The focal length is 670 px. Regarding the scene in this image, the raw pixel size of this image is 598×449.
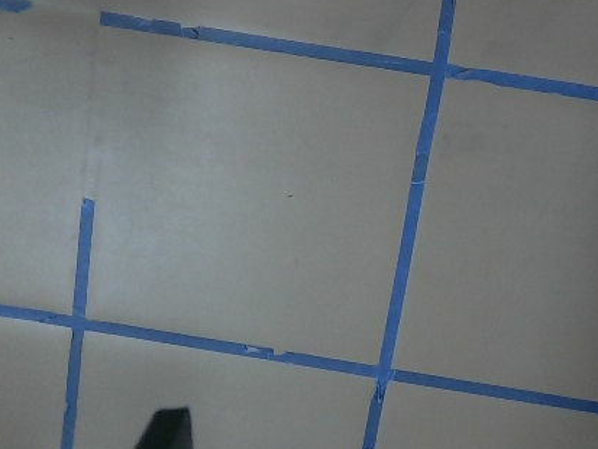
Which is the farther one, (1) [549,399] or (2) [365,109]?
(1) [549,399]

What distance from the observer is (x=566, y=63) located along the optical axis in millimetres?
462

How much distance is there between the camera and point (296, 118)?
0.495 metres

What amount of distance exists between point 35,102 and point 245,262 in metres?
0.198

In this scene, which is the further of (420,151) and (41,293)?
(41,293)

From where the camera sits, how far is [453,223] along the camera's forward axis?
1.644 ft

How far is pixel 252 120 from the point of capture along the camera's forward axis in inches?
19.65

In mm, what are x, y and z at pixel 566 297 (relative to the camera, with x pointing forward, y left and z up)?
(506, -204, -56)

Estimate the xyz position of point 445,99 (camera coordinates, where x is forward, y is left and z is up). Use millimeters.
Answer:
(479, -106, 91)

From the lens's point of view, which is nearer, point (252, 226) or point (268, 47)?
point (268, 47)

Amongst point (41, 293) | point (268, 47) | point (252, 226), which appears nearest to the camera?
point (268, 47)

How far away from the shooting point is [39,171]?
527 millimetres

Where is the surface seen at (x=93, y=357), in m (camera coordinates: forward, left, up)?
(0.562, 0.164, -0.106)

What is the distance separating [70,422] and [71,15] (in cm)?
32.6

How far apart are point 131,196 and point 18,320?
0.142 m

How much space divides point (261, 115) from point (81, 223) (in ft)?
0.542

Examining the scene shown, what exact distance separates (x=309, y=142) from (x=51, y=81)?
19.7cm

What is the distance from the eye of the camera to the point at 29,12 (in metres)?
0.497

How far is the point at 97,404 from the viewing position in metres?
0.572

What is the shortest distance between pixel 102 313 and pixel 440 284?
0.268m

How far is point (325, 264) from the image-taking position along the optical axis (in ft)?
1.708

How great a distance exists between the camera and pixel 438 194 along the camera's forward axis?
0.497m

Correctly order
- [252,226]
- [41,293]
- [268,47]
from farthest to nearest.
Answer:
1. [41,293]
2. [252,226]
3. [268,47]
